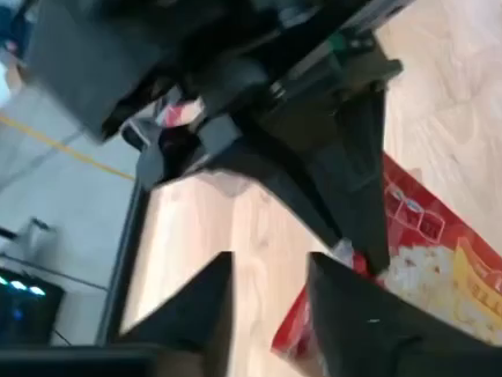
Prompt: Along the approach direction, how far must the gripper still advance to reach the bag seen at (463, 275), in mm?
Response: 33

Prompt: sideways move needed to align with the bag seen at (463, 275), in mm? Positive means left.
Response: -81

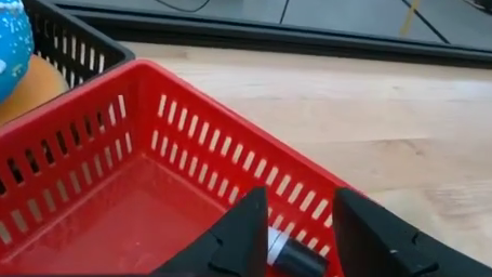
Prompt: Along the approach direction, how far must the gripper still advance to reach the small black-and-white marker seen at (291, 258), in mm?
Response: 43

